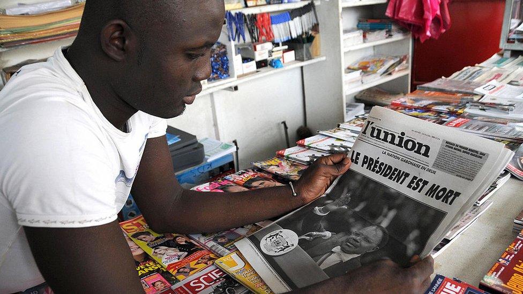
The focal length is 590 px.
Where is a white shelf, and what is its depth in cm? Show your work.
Pixel: (256, 75)
Edges: (199, 93), (326, 57)
Span in the image = sqrt((326 - 199)**2 + (93 - 57)**2) = 132 px
Real span ~ 69.0 cm
Distance from the camera = focal length * real span / span in the image = 590 * 69.0 / 132 = 308.4 cm
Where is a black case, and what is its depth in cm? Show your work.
Pixel: (185, 150)
Edges: (176, 128), (192, 166)
Span in the image = sqrt((192 - 176)**2 + (166 - 128)**2) = 41 px
Real span ~ 17.4 cm
Distance from the camera = focal length * real span / span in the image = 590 * 17.4 / 41 = 250.4 cm
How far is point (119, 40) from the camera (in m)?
1.246
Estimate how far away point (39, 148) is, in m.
1.154
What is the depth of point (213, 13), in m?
1.264
